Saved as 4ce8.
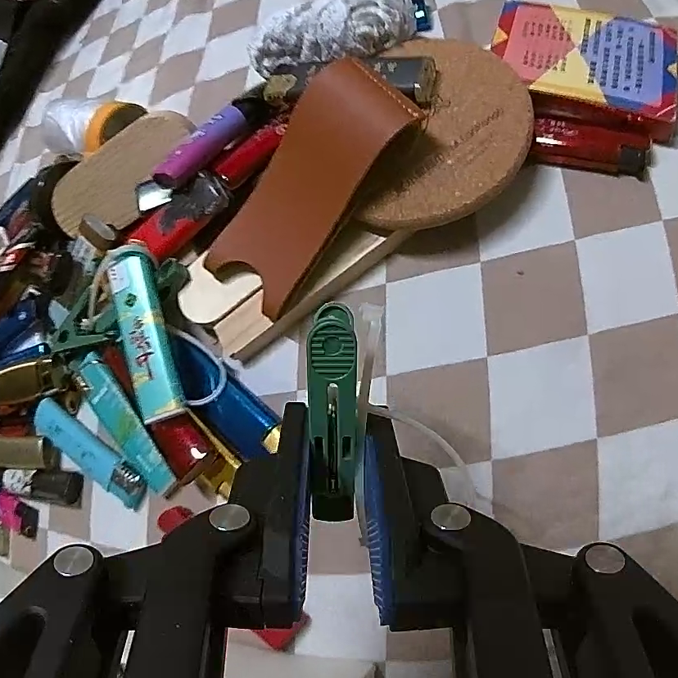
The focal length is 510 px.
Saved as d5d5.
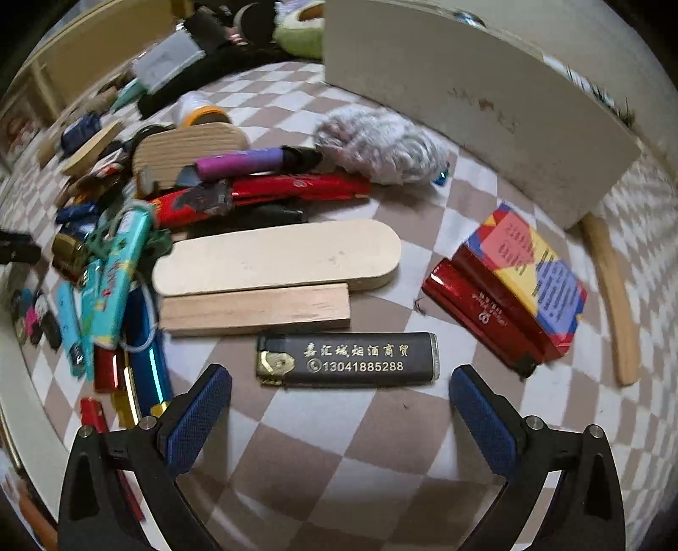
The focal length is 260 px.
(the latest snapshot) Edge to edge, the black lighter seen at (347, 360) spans 2 centimeters.
